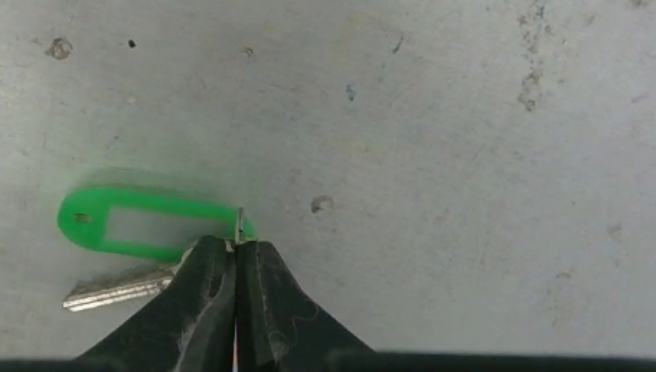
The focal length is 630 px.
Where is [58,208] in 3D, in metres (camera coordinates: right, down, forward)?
(-0.067, 0.006, 0.149)

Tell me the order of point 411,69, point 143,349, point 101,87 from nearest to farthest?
point 143,349, point 101,87, point 411,69

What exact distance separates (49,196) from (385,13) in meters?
0.094

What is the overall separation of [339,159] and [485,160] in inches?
1.69

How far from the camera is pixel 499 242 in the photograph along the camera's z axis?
0.639 ft

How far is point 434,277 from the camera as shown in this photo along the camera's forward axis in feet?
0.632

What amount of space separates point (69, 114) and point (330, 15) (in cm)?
6.7

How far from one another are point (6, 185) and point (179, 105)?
0.046 metres

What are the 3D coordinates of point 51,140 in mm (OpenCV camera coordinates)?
(-66, -11, 142)

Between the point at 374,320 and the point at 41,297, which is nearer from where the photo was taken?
the point at 41,297

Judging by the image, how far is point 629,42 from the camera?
0.590 feet

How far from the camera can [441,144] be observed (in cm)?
17.5

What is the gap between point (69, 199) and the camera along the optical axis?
0.487 ft

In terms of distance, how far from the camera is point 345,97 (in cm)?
16.1

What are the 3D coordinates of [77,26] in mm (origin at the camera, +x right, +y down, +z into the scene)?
(-56, -36, 134)

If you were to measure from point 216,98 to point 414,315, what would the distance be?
0.092 meters

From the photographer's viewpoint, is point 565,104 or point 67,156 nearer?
point 67,156

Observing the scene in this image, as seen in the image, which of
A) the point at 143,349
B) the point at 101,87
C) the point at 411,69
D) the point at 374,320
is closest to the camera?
the point at 143,349

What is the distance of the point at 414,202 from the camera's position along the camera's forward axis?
0.180m

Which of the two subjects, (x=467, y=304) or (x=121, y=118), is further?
(x=467, y=304)

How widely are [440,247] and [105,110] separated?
0.103 m

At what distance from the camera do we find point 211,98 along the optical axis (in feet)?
0.493

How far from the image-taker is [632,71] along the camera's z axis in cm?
18.4
